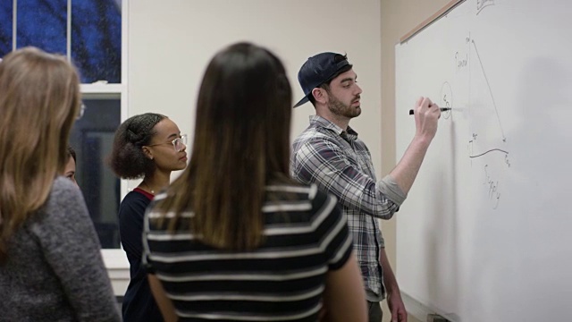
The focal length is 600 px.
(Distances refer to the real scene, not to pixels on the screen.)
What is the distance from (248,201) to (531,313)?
91 cm

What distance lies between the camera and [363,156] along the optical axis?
2.20 metres

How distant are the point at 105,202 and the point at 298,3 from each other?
5.35ft

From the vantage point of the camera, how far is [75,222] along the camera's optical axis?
1.04 m

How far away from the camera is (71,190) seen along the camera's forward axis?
106 cm

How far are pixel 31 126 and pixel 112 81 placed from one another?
2643 millimetres

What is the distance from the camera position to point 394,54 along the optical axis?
301 centimetres

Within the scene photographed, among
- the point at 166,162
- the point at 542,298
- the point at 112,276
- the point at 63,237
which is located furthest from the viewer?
the point at 112,276

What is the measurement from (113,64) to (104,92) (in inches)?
8.0

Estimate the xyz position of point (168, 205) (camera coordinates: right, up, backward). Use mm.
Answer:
(-205, -77, -1048)

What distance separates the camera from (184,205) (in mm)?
1028

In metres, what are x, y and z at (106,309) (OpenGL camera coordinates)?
(-0.32, -0.27, -1.07)

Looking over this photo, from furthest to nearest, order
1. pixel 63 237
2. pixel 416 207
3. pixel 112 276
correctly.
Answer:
pixel 112 276 > pixel 416 207 > pixel 63 237

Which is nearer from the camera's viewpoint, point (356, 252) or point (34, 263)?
point (34, 263)

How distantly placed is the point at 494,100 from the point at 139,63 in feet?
7.45

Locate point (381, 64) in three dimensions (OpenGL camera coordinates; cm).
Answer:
(53, 54, -336)

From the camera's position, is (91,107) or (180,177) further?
(91,107)

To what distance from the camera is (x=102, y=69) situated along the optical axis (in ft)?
11.9

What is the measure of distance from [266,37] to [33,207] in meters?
2.52

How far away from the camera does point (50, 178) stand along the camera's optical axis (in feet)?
3.48

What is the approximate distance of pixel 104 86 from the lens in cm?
351

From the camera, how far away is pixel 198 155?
3.38 ft
